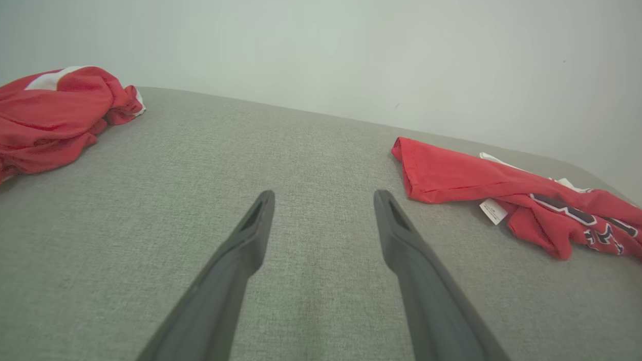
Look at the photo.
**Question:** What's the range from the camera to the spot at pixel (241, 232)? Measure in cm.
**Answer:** roughly 8.5 cm

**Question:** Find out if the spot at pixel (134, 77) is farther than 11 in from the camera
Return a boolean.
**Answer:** true

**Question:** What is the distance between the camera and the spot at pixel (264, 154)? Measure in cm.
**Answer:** roughly 29.2 cm

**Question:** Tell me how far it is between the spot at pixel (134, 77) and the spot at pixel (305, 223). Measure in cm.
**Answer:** roughly 62.2 cm

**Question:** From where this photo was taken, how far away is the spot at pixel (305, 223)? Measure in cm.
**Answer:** roughly 22.0 cm

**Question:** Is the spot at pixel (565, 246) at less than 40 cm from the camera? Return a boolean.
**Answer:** true

